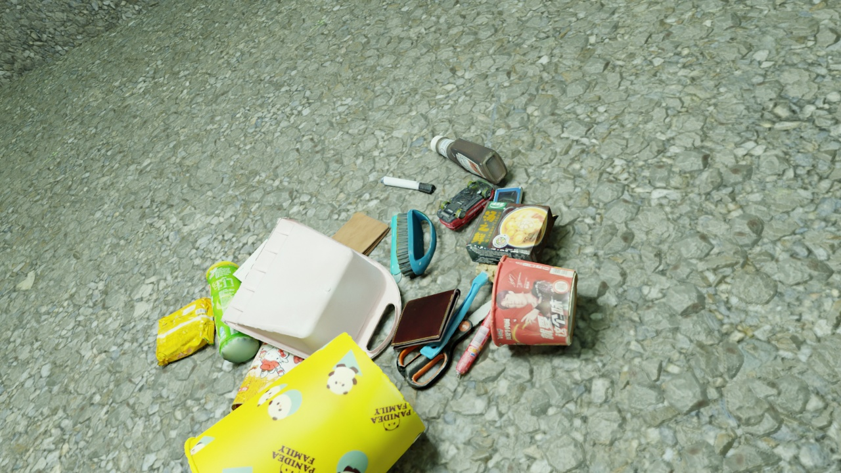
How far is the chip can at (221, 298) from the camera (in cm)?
116.2
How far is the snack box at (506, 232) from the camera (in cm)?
98.4
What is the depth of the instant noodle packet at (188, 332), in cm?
119.7
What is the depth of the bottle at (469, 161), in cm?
117.5
